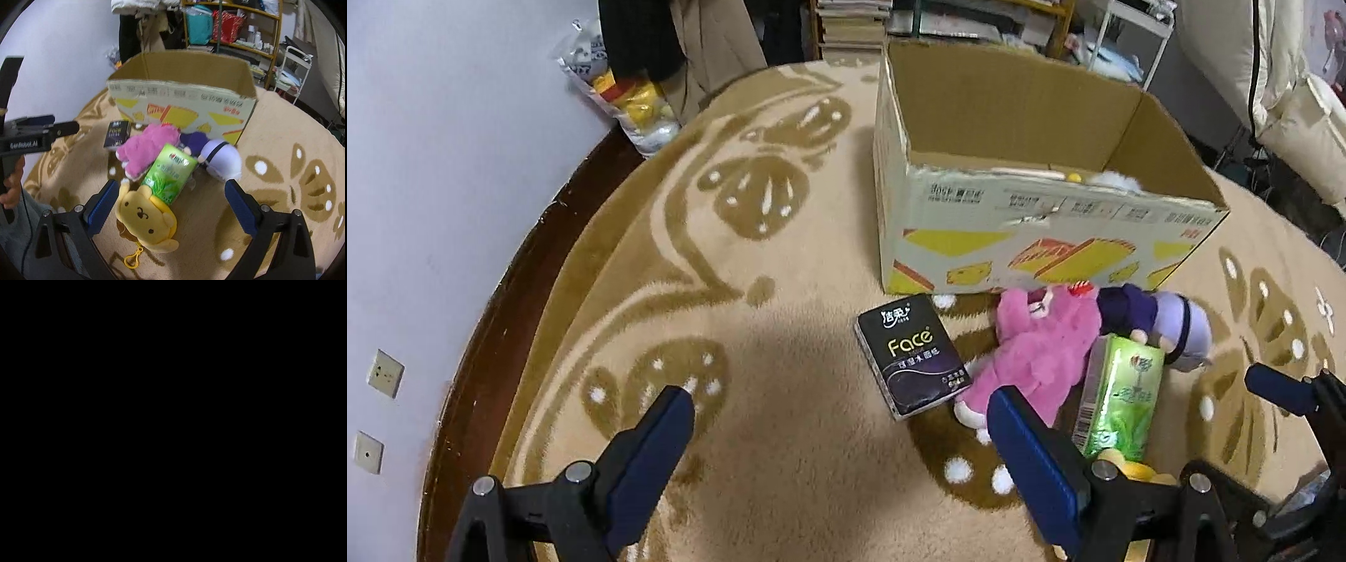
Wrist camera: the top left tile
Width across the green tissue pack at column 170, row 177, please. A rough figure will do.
5cm
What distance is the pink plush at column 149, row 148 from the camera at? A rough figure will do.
21cm
